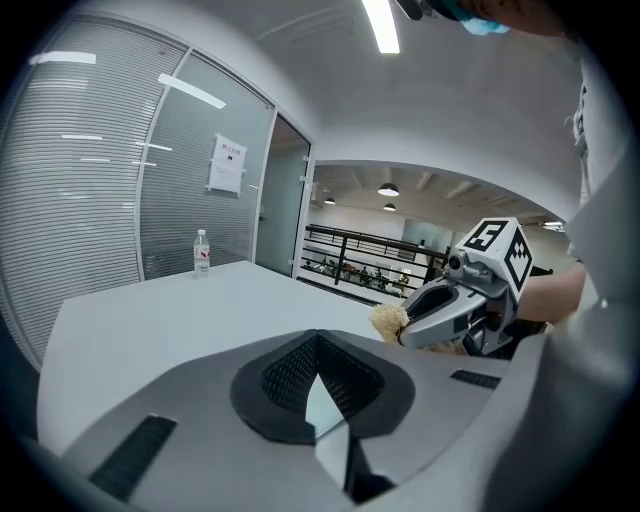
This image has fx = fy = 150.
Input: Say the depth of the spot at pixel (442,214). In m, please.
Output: Roughly 3.052 m.
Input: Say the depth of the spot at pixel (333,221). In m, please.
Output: Roughly 4.244 m.
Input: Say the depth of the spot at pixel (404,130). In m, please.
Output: Roughly 1.400 m.
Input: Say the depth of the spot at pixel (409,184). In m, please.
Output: Roughly 3.055 m.
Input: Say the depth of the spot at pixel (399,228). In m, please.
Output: Roughly 3.613 m.
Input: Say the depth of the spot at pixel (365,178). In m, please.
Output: Roughly 3.336 m.
